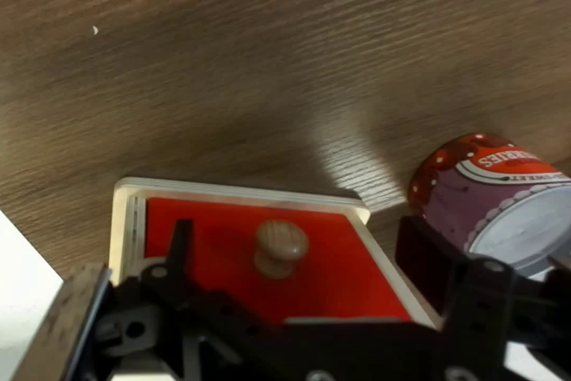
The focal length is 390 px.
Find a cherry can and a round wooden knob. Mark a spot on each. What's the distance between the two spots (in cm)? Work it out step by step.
Cherry can: at (487, 184), depth ≈ 17.7 cm
Round wooden knob: at (281, 244), depth ≈ 16.5 cm
Difference in the image plane ≈ 9.9 cm
Depth difference = 17.7 - 16.5 = 1.2 cm
Straight-line distance = √(difference in the image plane² + depth difference²) = √(9.9² + 1.2²) = 10.0 cm
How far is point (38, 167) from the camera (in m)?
0.198
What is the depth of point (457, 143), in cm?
21.2
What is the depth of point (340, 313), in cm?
16.2
